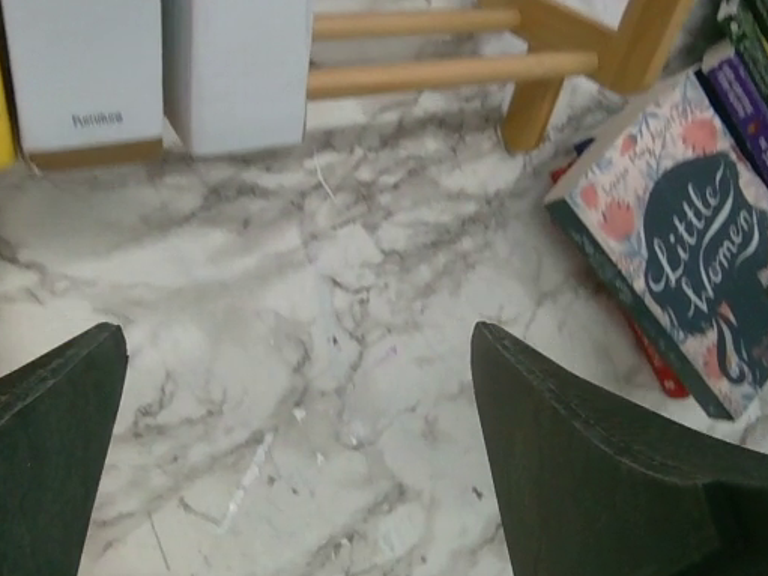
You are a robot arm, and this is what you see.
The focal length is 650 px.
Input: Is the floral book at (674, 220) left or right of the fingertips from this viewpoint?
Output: right
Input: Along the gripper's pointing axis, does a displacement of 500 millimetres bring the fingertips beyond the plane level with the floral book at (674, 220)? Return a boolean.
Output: true
